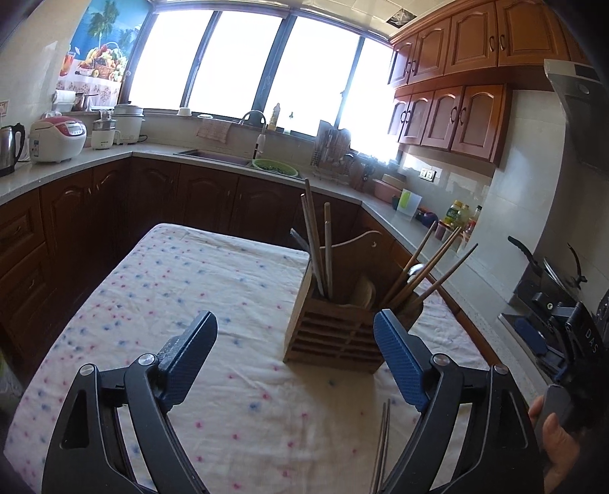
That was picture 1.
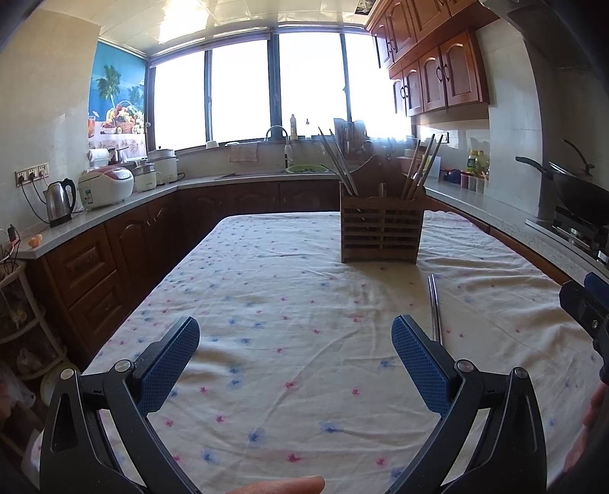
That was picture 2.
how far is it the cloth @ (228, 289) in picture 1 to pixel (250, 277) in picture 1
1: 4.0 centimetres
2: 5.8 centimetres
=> 2
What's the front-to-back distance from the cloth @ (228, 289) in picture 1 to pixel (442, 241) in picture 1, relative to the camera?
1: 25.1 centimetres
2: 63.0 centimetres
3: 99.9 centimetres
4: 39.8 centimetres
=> 2
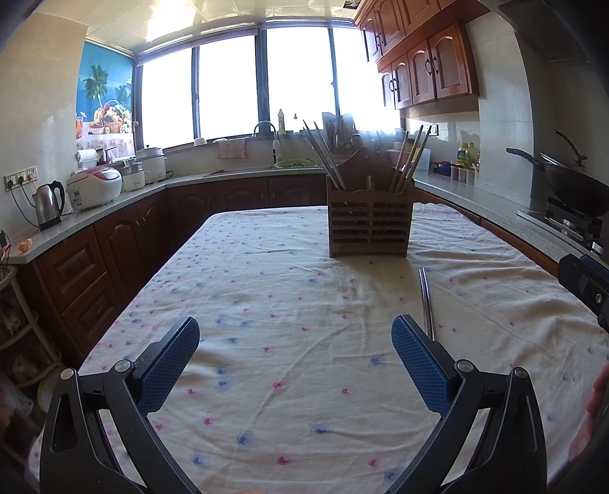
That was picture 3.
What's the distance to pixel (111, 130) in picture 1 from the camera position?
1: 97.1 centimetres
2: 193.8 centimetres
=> 1
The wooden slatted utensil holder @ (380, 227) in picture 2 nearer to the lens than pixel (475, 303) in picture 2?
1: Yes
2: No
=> 2
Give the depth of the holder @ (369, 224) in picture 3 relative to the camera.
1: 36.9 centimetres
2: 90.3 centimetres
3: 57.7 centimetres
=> 1
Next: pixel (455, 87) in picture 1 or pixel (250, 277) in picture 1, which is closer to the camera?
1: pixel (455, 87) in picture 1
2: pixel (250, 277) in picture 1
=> 2
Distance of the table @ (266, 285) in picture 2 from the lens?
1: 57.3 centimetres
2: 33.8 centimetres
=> 2
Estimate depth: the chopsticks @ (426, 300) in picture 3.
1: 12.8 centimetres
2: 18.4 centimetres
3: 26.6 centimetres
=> 3
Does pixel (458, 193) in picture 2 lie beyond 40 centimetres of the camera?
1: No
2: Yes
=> 2
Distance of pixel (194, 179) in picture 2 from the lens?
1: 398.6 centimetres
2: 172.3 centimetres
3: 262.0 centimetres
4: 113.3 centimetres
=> 2
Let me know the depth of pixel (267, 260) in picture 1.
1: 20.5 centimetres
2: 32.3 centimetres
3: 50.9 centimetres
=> 3
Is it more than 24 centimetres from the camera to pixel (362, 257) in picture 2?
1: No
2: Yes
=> 2
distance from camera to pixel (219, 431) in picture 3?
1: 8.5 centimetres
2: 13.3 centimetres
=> 2
